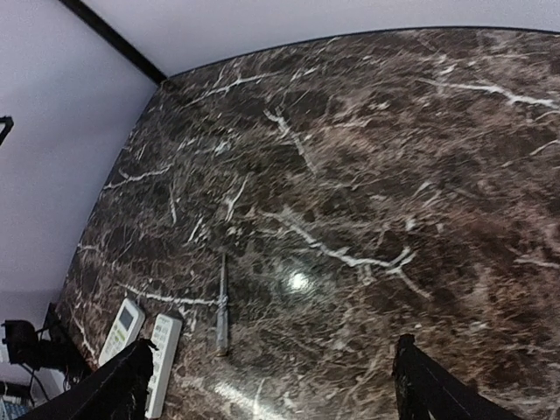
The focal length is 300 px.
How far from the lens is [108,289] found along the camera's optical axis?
1.633 ft

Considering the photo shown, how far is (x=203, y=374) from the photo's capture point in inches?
12.72

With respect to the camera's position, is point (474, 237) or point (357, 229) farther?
point (357, 229)

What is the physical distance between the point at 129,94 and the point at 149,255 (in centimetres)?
53.8

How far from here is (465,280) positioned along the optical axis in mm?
227

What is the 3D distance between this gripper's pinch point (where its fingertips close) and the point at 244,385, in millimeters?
245

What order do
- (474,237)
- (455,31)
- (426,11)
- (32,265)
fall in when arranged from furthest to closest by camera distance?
(32,265) > (426,11) > (455,31) > (474,237)

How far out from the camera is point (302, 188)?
36.3 cm

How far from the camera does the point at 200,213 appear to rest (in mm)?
442

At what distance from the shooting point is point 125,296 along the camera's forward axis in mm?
462

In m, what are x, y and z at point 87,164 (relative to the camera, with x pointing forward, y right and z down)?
(0.685, -0.485, -0.123)

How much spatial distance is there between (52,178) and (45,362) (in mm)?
438

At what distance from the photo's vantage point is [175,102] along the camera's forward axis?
0.656 metres

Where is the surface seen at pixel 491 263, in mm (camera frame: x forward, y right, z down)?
(219, 199, 48)

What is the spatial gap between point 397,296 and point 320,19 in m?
0.477

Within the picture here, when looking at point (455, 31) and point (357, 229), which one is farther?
point (455, 31)

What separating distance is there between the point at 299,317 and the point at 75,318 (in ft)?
1.731

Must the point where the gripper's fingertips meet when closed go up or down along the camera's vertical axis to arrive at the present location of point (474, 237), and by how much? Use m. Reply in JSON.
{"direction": "up", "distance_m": 0.027}

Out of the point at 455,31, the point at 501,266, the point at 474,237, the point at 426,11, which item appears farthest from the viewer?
the point at 426,11

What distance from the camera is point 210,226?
418 millimetres

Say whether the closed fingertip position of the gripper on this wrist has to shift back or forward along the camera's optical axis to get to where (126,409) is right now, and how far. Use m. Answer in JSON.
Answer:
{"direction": "back", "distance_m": 0.017}

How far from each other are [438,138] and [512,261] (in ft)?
0.511

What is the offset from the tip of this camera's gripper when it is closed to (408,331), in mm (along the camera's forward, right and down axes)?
(143, 123, 57)

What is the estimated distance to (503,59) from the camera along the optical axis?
0.913 feet

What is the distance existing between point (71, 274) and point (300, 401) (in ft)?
2.076

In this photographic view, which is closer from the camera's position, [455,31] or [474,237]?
[474,237]

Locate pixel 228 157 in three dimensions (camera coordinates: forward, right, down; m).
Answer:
(0.462, -0.067, -0.083)
